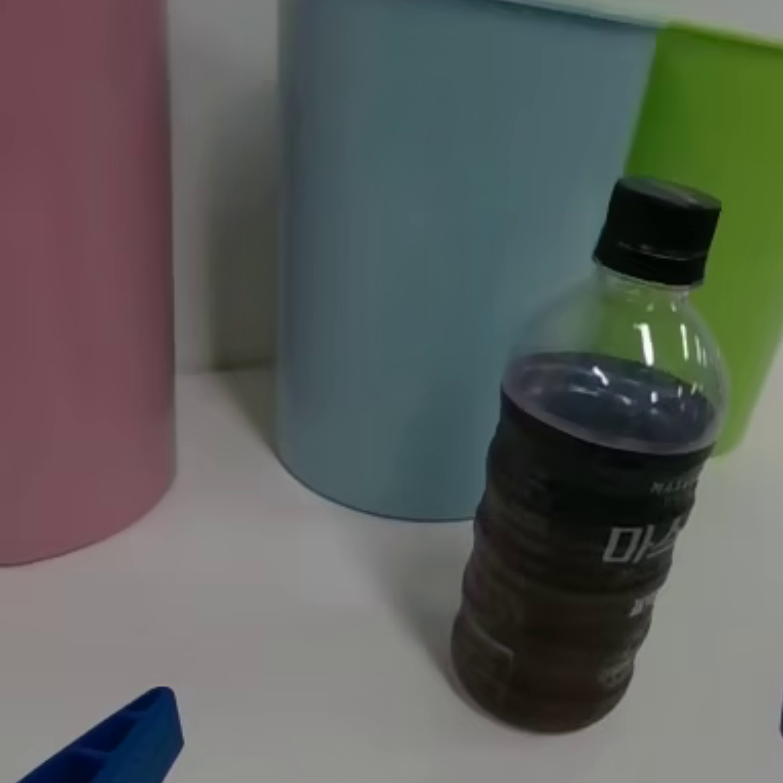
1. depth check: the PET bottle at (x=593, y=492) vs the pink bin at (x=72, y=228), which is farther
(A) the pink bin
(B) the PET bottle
(A)
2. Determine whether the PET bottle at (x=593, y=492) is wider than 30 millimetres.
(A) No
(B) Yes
(B)
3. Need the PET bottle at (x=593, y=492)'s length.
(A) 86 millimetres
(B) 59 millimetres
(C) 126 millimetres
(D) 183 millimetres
(D)
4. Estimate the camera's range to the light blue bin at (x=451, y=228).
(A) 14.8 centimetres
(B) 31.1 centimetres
(B)
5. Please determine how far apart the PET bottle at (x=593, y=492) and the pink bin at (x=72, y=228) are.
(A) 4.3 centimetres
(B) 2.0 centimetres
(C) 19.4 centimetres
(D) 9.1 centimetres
(C)
